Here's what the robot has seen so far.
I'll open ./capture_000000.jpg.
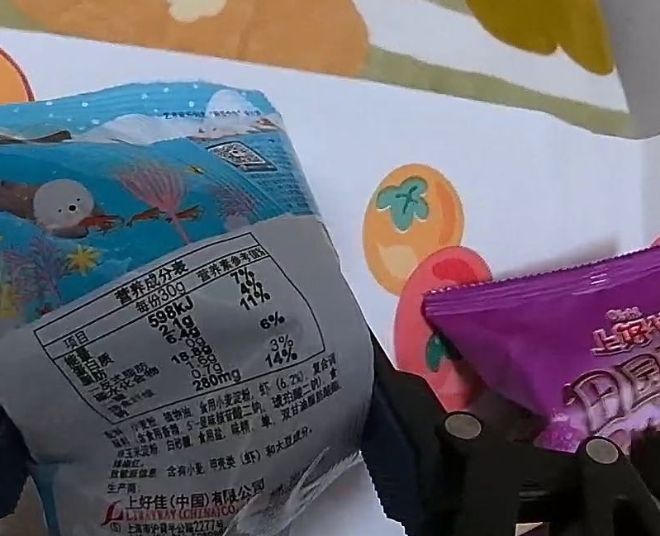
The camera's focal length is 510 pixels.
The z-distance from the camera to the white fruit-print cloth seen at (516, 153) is 22.1 cm.
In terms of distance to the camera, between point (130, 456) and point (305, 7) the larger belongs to point (305, 7).
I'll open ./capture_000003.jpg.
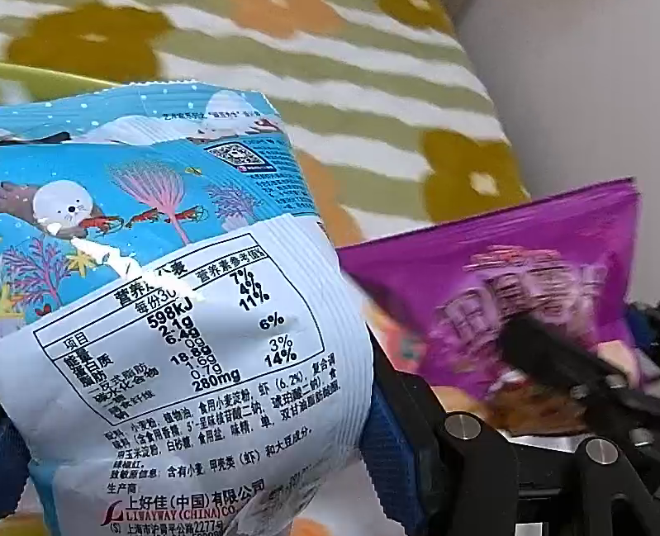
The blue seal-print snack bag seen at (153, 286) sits 8.0 cm from the camera.
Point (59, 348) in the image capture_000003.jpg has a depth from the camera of 7.3 cm.
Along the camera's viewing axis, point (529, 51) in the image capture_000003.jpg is 114.3 cm out.
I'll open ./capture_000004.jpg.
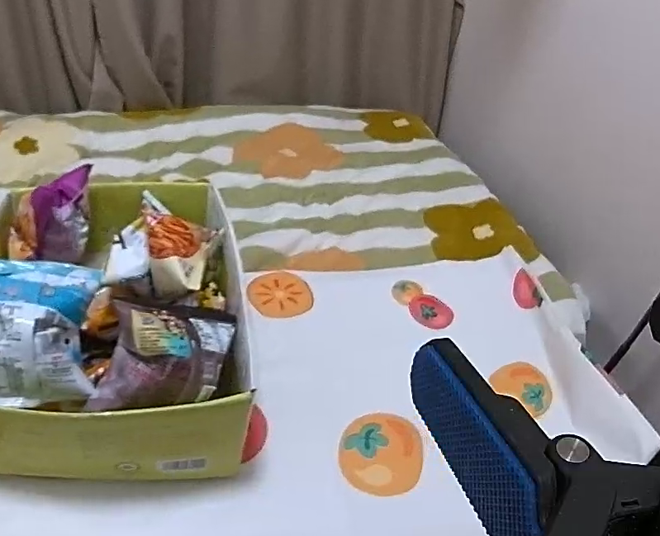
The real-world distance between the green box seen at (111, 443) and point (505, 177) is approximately 134.6 cm.
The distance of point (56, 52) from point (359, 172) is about 96.6 cm.
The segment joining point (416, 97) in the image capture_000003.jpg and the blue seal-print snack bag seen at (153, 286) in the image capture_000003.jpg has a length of 101.7 cm.
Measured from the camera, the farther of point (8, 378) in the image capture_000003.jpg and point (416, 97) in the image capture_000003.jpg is point (416, 97) in the image capture_000003.jpg.
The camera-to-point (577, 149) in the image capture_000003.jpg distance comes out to 101.4 cm.
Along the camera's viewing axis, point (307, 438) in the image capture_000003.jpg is 9.6 cm out.
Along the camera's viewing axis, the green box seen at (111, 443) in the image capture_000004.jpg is 36.0 cm out.
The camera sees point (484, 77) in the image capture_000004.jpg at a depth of 148.1 cm.
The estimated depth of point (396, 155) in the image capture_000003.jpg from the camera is 89.9 cm.
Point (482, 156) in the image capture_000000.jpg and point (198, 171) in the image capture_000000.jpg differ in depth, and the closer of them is point (198, 171) in the image capture_000000.jpg.
